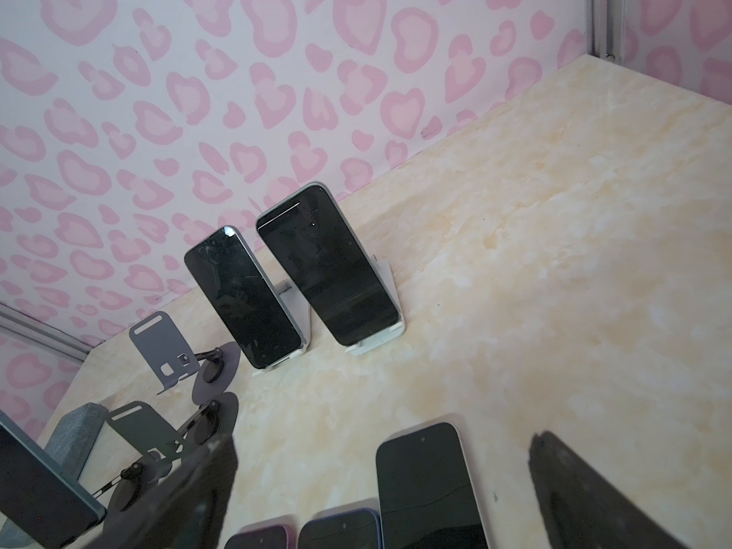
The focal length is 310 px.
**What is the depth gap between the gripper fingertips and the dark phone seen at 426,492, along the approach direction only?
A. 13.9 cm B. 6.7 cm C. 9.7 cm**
B

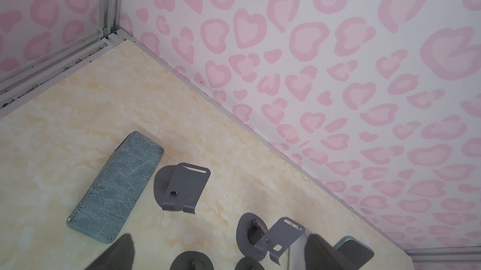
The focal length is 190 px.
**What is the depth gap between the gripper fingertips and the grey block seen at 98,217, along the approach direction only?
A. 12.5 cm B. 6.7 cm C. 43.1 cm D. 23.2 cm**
A

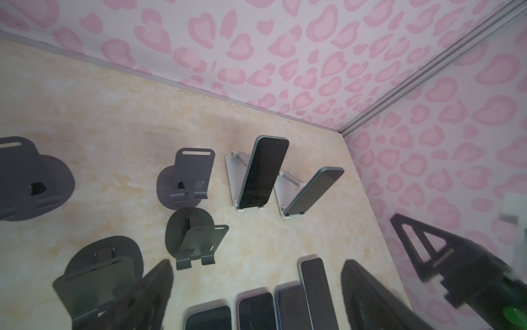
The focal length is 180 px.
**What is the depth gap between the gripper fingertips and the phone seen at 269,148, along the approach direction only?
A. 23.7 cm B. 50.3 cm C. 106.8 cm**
A

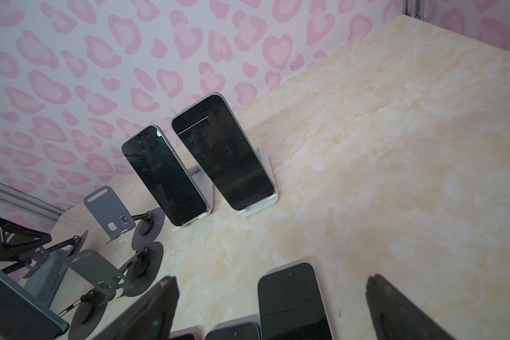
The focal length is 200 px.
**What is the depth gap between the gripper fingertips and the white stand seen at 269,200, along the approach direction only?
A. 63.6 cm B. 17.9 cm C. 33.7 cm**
B

